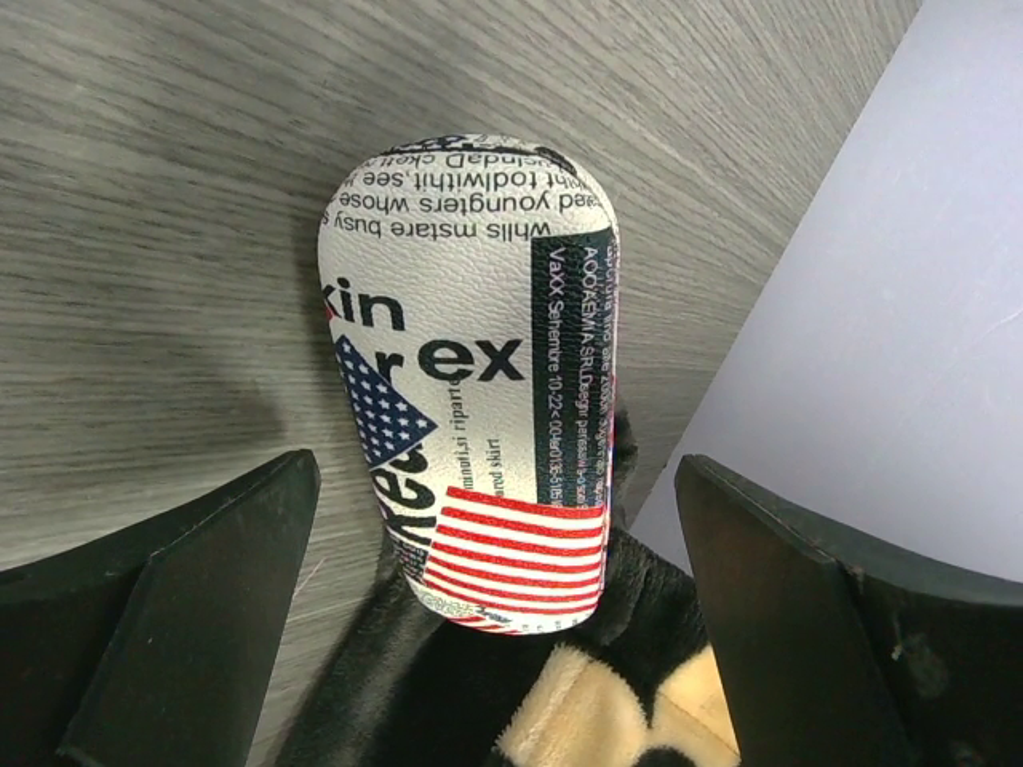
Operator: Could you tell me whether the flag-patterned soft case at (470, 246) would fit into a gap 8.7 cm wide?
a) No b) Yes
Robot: b) Yes
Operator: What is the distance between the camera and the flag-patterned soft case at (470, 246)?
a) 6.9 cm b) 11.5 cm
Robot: b) 11.5 cm
